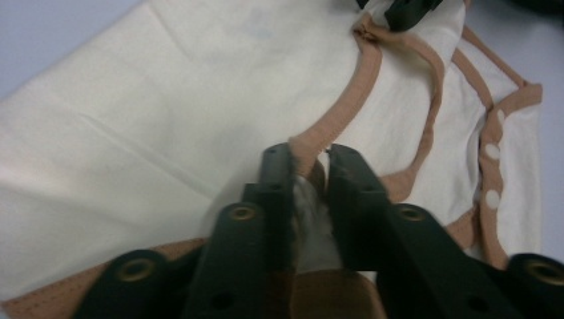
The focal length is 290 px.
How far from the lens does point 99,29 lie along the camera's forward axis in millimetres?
141

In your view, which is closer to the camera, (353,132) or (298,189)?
(298,189)

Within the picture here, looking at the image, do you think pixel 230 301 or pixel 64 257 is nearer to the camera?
pixel 230 301

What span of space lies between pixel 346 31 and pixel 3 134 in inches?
6.83

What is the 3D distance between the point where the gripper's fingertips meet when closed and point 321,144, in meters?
0.02

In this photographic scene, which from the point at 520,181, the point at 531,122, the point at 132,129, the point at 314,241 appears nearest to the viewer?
the point at 314,241

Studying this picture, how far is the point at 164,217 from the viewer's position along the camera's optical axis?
10.7 cm

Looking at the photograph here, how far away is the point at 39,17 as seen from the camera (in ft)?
0.45

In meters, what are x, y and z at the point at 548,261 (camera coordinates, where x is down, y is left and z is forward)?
(0.021, -0.055, 0.059)

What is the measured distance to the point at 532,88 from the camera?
17.8 cm

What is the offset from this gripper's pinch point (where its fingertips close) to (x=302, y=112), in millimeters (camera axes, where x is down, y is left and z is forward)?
(-30, 0, 24)

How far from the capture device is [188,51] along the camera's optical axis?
0.14 m

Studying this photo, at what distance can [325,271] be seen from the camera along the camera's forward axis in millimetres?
89

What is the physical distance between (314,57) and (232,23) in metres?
0.05

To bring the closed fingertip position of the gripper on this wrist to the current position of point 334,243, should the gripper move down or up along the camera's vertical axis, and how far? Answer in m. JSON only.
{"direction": "down", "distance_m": 0.020}

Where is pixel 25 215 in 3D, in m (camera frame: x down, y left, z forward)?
(0.019, 0.088, 0.099)

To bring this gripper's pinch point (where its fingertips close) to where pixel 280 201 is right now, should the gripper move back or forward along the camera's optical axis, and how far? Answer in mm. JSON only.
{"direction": "back", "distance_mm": 36}

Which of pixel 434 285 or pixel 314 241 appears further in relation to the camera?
pixel 314 241

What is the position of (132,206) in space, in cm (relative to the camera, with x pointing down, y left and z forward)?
(1.7, 5.5, 10.6)

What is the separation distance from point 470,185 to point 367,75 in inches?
2.98

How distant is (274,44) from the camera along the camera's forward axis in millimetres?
158

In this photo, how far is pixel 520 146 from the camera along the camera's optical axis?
15.7 centimetres

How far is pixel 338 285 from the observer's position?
0.286ft

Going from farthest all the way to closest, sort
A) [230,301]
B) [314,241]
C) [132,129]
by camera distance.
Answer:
[132,129]
[314,241]
[230,301]

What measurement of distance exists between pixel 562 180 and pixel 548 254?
0.161 feet

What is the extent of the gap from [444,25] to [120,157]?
7.31 inches

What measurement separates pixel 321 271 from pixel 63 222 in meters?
0.09
